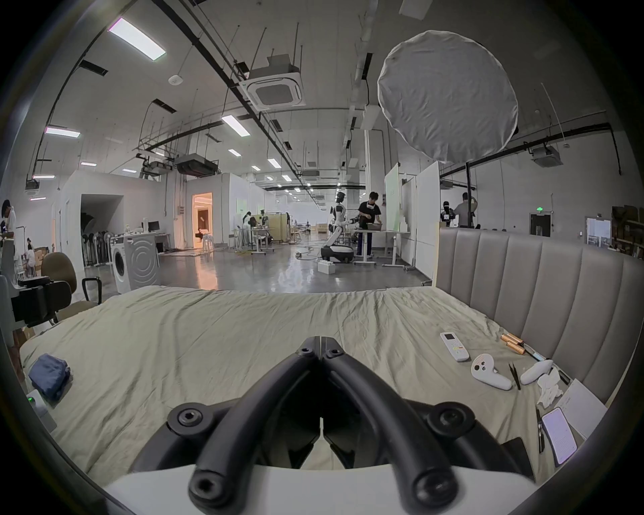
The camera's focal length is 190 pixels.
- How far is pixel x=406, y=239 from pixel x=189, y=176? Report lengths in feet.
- 27.0 feet.
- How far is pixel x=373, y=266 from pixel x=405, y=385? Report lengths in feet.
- 11.6 feet.
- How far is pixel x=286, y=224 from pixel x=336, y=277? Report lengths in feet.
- 14.3 feet.
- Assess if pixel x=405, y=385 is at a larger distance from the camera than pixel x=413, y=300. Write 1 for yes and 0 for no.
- 0
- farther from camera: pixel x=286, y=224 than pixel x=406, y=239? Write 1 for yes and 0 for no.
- 1
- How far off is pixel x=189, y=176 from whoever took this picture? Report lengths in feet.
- 20.3 feet.
